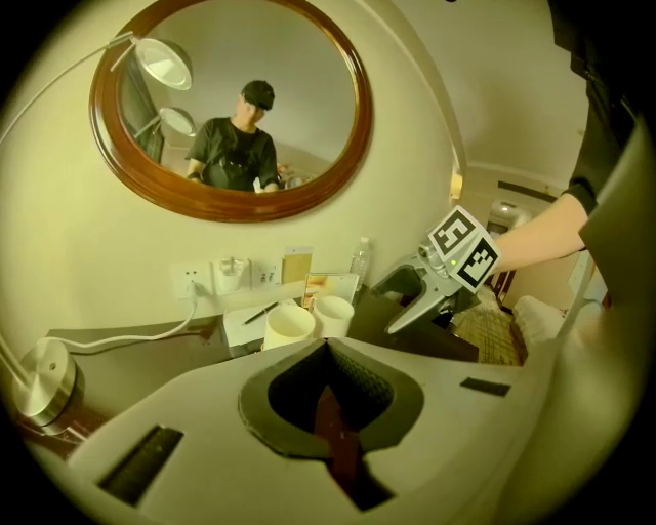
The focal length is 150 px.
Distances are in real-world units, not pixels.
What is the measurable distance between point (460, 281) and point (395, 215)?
721mm

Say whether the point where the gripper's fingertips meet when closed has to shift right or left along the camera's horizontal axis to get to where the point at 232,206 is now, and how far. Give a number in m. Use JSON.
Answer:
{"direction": "left", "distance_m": 0.203}

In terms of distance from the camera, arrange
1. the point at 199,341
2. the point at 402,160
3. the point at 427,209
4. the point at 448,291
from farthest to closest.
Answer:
1. the point at 427,209
2. the point at 402,160
3. the point at 199,341
4. the point at 448,291

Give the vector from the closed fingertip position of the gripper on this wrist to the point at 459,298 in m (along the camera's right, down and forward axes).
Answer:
(0.173, 0.000, 0.054)

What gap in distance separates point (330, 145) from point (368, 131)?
190 millimetres

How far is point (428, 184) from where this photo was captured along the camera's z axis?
1.010 metres

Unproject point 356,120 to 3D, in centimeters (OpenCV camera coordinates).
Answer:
(11.1, -47.8, 42.2)

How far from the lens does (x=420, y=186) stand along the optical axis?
0.911m

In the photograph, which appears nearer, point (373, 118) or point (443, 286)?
point (443, 286)

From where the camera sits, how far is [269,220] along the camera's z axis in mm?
358

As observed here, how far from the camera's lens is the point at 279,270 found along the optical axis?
1.441ft

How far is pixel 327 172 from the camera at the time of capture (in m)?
0.419

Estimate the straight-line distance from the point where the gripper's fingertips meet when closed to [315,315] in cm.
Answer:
18.5

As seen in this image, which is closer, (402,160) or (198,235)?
(198,235)

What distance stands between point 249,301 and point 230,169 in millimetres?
339

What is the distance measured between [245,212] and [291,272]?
0.226 metres

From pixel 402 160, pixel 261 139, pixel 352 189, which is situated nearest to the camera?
pixel 261 139

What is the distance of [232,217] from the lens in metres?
0.298

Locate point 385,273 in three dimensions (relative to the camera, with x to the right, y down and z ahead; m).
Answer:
(0.116, 0.027, 0.279)

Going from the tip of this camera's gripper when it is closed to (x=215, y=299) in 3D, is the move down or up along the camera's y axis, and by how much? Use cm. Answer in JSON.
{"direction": "down", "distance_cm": 5.2}

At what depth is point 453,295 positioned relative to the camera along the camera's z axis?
162 millimetres

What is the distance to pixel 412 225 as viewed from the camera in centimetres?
97.8

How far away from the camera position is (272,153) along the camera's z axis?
31.5cm

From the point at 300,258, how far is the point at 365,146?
0.459 m

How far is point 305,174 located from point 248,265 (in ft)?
0.931

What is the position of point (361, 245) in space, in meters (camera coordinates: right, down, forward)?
(0.142, -0.050, 0.578)

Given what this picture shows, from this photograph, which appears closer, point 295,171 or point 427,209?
point 295,171
